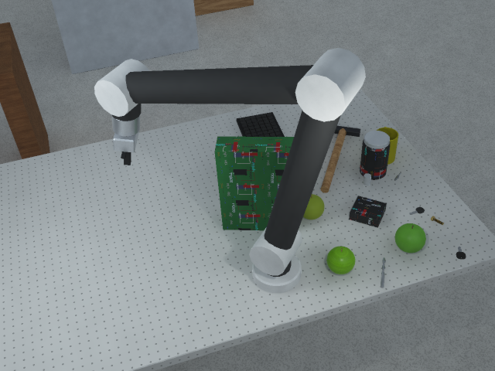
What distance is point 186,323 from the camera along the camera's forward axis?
55.40 inches

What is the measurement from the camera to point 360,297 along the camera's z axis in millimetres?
1441

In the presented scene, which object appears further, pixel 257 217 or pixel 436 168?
pixel 436 168

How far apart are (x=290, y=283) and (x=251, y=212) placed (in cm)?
23.6

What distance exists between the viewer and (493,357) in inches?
80.98

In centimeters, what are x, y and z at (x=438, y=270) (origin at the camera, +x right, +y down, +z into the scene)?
(48.7, 21.5, 149.3)

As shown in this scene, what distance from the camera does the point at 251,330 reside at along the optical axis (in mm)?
1384

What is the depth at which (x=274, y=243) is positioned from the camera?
1.37m

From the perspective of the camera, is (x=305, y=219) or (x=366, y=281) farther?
(x=305, y=219)

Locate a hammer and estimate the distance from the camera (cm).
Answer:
[336,154], 182.6 cm

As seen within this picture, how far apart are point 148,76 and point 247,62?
2.47m

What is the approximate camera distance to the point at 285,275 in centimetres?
145.8

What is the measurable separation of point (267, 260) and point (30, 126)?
1.60 m

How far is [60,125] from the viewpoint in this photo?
3253 millimetres

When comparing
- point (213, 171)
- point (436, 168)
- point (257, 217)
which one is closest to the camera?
point (257, 217)

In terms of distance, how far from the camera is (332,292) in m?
1.46

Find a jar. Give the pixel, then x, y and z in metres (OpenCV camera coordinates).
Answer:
(375, 154), at (0.369, -0.088, 1.694)

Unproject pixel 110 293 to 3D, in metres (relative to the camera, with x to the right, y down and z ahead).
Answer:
(-0.346, 0.273, 1.487)

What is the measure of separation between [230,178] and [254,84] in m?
0.43
